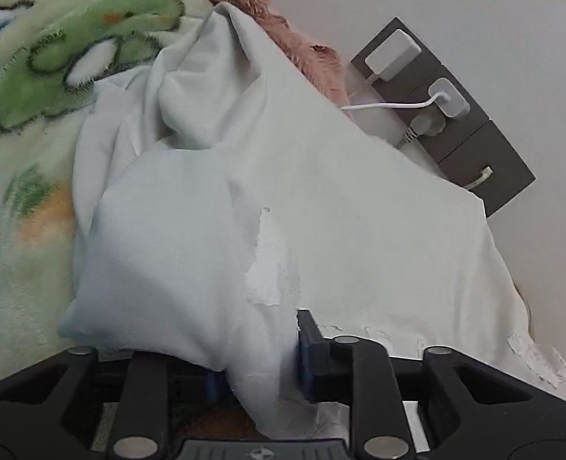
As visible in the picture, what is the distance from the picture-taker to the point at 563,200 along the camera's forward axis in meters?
0.402

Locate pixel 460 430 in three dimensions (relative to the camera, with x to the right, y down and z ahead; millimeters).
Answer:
(31, 34, 63)

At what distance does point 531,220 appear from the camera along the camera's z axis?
0.426 metres

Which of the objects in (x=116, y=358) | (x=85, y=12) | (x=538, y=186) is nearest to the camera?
(x=116, y=358)

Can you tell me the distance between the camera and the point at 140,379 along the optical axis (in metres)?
0.082

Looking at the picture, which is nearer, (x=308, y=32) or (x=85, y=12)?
(x=85, y=12)

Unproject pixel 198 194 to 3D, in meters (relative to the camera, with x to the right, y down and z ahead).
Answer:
(-0.024, -0.010, 0.119)

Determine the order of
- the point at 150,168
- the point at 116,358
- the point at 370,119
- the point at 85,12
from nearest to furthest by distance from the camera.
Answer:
the point at 116,358
the point at 150,168
the point at 85,12
the point at 370,119

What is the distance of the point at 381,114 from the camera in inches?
19.47

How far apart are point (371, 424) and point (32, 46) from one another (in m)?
0.324

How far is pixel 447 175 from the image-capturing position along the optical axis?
46.4 centimetres

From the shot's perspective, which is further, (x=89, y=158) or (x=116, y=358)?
(x=89, y=158)

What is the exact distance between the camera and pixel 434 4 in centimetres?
44.3

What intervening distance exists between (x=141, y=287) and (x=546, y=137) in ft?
1.518

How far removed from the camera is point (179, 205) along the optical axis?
11.5 centimetres

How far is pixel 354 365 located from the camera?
0.301 ft

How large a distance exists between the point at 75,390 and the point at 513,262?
1.580 ft

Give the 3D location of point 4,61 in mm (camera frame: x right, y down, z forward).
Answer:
(-216, -132, 262)

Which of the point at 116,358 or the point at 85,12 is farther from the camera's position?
the point at 85,12

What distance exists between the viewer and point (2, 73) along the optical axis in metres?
0.256

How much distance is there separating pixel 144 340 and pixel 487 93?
463mm

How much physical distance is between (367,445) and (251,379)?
48 millimetres
